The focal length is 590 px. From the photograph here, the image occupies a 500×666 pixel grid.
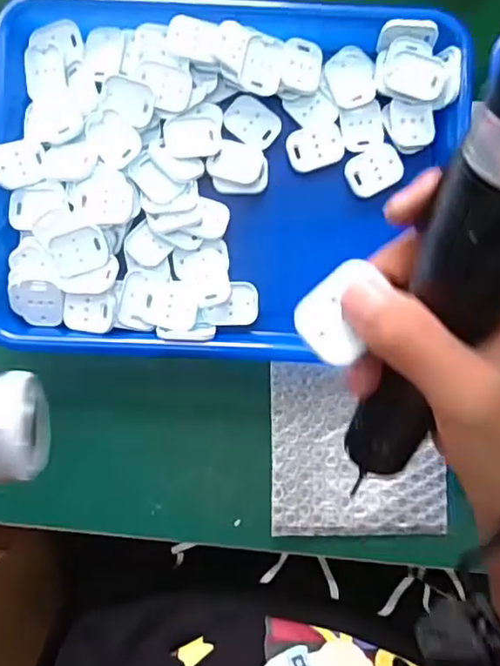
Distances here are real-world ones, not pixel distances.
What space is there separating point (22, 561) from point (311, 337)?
0.396 m

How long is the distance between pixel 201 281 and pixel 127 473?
0.154m

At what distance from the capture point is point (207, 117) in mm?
412

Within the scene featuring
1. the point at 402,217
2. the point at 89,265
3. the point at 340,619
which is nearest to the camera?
the point at 402,217

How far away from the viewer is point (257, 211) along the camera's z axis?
0.431 m

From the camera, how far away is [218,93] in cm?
41.5

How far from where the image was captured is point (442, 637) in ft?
1.005

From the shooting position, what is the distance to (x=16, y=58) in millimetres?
401

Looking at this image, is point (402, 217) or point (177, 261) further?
point (177, 261)

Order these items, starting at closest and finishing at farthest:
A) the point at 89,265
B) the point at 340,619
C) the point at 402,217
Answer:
1. the point at 402,217
2. the point at 89,265
3. the point at 340,619

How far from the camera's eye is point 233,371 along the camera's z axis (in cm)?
43.3

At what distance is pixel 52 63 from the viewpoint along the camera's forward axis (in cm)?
40.9

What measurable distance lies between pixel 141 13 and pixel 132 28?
0.012 metres

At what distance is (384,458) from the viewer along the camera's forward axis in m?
0.296

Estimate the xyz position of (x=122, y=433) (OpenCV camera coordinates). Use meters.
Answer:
(-0.097, 0.075, 0.443)

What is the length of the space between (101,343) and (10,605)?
0.256 m

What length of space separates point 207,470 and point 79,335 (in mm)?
135

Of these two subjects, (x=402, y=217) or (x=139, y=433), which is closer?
(x=402, y=217)

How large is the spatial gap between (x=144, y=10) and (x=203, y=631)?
1.427 ft

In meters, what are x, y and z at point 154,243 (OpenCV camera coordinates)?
(-0.068, -0.064, 0.411)

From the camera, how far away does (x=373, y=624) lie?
44.5 cm

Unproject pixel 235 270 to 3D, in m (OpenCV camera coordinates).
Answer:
(-0.011, -0.048, 0.434)

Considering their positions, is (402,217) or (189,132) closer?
(402,217)
